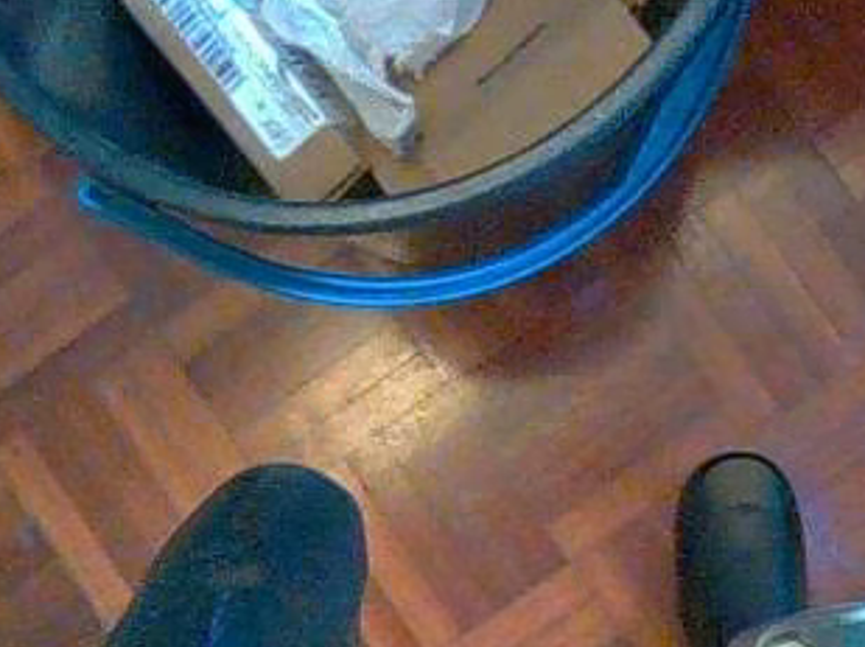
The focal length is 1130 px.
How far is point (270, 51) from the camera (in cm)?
46.8
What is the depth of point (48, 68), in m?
0.409
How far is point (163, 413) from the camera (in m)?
0.650
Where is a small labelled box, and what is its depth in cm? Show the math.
Location: (239, 49)
Edge pixels: (203, 102), (277, 42)
Size in the image = √((277 - 203)² + (102 - 42)²) = 95 px
True size ≈ 4.1 cm
Depth = focal length · true size / size in the image = 1130 · 4.1 / 95 = 48.8 cm
